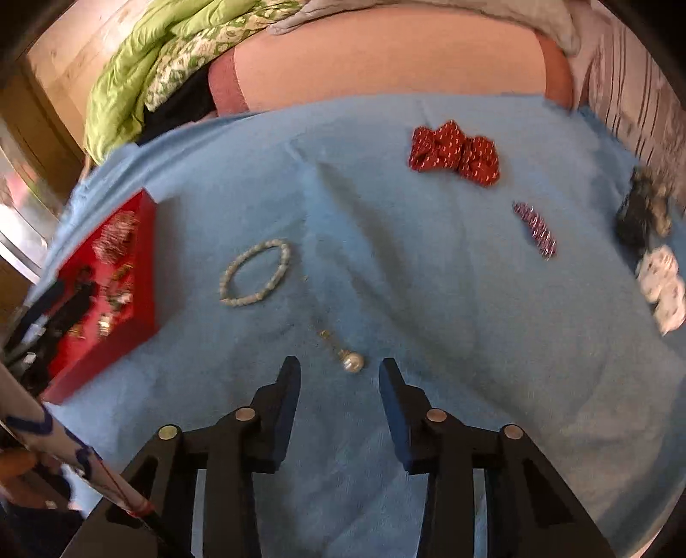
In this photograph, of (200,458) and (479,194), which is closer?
(200,458)

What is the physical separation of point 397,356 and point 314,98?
49.1 centimetres

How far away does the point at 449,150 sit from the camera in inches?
7.56

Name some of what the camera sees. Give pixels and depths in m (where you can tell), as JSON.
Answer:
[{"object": "pearl drop earring", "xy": [352, 363], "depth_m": 0.152}, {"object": "red dotted scrunchie", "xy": [454, 153], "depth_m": 0.191}, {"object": "white scrunchie", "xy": [660, 279]}, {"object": "pale bead bracelet", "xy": [253, 298]}, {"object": "purple hair clip", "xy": [535, 229], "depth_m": 0.168}]

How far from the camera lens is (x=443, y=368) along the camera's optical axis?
14.1 cm

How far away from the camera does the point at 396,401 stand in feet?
0.276

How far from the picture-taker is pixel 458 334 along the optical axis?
150mm

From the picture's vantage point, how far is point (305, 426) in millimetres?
141

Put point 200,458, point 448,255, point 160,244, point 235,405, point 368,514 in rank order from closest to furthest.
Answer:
point 200,458 < point 368,514 < point 235,405 < point 448,255 < point 160,244

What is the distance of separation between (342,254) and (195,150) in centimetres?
39.4

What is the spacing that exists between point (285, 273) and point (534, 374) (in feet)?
0.625

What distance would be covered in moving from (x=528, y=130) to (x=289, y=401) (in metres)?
0.434

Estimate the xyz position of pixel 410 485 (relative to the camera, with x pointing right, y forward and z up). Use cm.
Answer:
(3.9, 11.2, -10.2)

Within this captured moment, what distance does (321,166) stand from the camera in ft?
0.846

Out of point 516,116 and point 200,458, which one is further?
point 516,116

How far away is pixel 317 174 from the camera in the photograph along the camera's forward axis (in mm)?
250

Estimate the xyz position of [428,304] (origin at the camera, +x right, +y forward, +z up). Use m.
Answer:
(0.058, 0.164, -0.006)

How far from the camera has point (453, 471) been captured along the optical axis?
5.0cm
